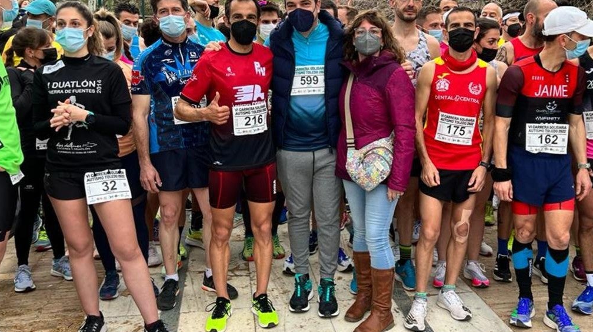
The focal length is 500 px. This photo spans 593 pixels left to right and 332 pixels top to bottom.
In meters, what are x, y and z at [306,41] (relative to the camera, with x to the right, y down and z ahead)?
(0.07, -0.84, 3.37)

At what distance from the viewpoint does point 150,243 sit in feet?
16.7

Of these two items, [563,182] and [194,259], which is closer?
[563,182]

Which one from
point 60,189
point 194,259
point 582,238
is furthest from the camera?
point 194,259

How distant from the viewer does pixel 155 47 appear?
11.8 feet

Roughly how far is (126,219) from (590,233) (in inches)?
127

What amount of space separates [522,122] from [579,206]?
882mm

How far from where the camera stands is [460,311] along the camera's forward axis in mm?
3521

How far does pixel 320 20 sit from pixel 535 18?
191 centimetres

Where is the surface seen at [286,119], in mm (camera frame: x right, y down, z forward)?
(-64, -317, 3399)

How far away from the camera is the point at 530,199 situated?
10.9ft

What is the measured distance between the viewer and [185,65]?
3649 millimetres

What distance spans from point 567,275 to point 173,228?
10.9 feet

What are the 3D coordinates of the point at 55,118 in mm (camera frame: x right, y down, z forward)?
(-1362, -271, 2891)

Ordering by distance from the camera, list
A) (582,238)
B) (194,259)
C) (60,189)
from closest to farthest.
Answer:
1. (60,189)
2. (582,238)
3. (194,259)

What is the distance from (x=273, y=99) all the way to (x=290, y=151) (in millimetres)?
372

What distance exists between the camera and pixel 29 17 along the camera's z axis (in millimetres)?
4868

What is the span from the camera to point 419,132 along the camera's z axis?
3.44m

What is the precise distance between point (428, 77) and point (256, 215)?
1516mm

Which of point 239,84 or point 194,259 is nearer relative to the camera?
point 239,84

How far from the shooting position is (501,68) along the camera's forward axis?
3.94m

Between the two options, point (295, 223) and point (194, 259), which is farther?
point (194, 259)

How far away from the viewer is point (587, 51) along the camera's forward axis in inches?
137
